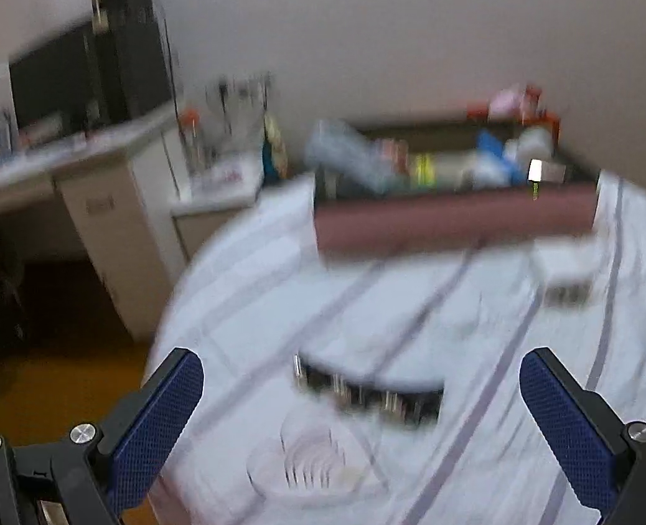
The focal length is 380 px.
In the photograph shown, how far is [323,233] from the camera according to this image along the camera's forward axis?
33.5 centimetres

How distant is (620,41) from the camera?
109.4cm

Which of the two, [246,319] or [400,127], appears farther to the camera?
[400,127]

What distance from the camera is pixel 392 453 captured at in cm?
17.8

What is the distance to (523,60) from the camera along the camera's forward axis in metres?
1.216

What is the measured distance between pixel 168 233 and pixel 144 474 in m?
1.215

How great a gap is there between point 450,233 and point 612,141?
1702mm

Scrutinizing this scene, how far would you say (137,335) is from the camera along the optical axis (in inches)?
52.67

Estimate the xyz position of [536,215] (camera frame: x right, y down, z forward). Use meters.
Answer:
(0.198, -0.042, 0.315)

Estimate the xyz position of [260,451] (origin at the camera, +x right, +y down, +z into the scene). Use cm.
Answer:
(-3.5, 10.2, 18.9)

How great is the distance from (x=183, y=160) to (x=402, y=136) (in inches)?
41.16

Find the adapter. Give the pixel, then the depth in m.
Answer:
(564, 269), 0.248 m

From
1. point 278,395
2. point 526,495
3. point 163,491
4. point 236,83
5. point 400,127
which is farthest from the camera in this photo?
point 236,83

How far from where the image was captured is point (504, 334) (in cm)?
23.2

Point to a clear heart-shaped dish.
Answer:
(315, 463)

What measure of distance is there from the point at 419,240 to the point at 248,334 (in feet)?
0.558

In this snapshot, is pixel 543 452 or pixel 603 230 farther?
pixel 603 230

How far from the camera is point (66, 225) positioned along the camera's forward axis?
174.8 cm

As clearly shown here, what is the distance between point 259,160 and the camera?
1423 mm
